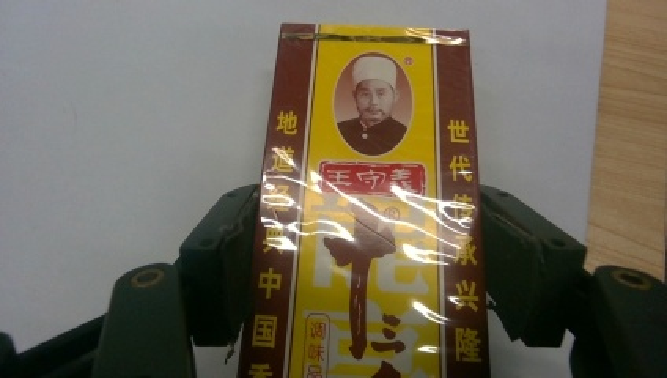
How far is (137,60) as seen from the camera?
0.436 feet

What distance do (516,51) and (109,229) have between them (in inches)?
6.42

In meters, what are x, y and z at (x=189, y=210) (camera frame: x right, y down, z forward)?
(-0.049, 0.007, 0.116)

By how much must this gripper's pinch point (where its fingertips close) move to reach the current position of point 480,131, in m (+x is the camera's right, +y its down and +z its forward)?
(0.045, -0.027, 0.012)

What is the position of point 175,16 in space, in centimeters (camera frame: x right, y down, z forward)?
(-6.4, -7.0, 13.9)

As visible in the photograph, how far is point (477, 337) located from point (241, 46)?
0.412 feet

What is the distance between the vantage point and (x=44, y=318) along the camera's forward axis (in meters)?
0.11

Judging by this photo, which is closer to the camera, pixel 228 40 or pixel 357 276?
pixel 357 276

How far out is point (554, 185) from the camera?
119 mm

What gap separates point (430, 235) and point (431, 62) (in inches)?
1.82

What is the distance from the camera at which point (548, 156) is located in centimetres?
12.1

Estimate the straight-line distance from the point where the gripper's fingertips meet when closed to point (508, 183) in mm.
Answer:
54

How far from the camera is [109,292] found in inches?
4.32

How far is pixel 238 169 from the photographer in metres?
0.12

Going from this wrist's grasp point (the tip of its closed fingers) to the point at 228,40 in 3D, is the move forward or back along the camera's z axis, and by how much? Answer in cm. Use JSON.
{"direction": "forward", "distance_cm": 2.2}

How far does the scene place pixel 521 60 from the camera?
13.1 centimetres

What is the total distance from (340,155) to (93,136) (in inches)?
3.88

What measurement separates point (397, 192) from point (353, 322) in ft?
0.10

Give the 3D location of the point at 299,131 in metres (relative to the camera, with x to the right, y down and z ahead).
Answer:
(-0.008, -0.014, 0.087)

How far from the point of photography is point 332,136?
3.40 inches

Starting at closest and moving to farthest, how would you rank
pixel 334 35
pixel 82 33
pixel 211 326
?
pixel 211 326 < pixel 334 35 < pixel 82 33

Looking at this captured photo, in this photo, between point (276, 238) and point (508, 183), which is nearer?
point (276, 238)

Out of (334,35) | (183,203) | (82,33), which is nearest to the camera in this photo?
(334,35)

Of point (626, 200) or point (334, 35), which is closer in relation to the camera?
point (334, 35)

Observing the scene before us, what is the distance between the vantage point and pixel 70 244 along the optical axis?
11.4 cm

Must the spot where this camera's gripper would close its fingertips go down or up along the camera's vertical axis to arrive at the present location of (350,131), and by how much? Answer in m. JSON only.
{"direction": "up", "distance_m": 0.021}

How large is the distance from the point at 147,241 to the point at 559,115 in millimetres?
153
